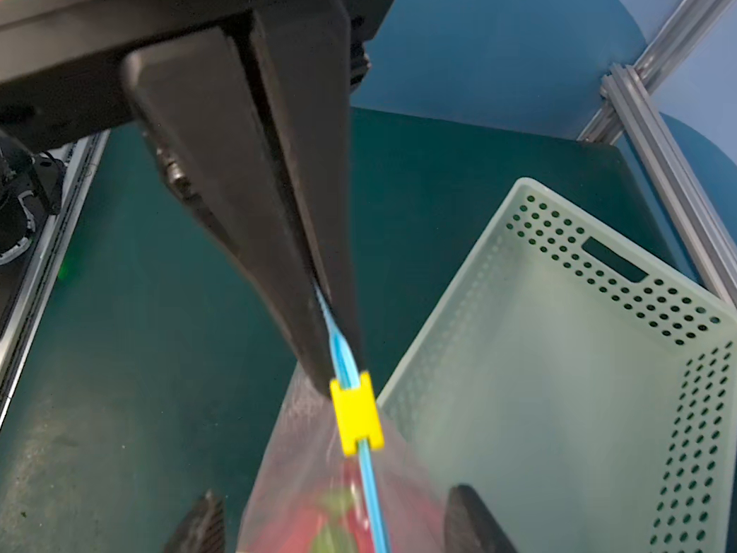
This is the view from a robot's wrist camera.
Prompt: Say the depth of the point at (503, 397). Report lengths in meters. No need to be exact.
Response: The point at (503, 397) is at a depth of 0.49 m.

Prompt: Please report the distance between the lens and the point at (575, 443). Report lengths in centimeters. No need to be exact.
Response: The camera sees the point at (575, 443) at a depth of 49 cm.

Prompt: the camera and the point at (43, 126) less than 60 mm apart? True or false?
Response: False

